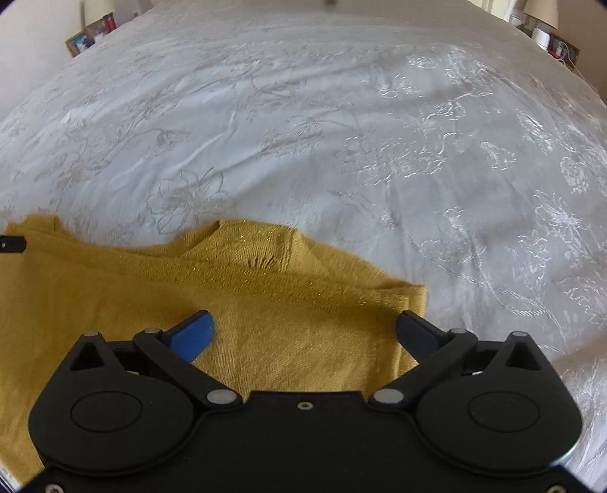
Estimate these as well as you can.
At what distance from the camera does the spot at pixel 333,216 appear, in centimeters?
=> 17.6
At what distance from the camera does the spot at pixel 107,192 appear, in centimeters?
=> 20.0
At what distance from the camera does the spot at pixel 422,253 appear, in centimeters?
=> 16.0
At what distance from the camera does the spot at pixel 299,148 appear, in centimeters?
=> 21.1
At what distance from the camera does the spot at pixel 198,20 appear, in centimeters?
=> 57.1
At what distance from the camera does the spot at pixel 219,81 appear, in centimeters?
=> 29.2
